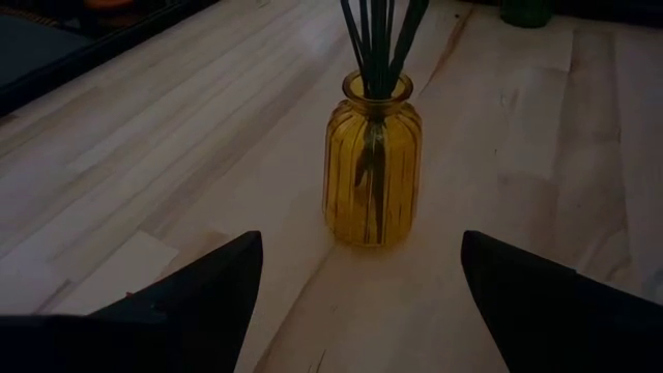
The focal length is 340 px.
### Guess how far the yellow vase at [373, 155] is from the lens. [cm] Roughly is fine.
19 cm

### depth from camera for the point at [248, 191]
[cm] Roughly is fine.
28 cm

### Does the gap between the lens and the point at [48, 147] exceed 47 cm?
no

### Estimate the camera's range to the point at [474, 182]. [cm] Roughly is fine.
28 cm

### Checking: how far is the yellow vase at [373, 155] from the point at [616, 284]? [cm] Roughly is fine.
18 cm

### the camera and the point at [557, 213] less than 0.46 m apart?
yes

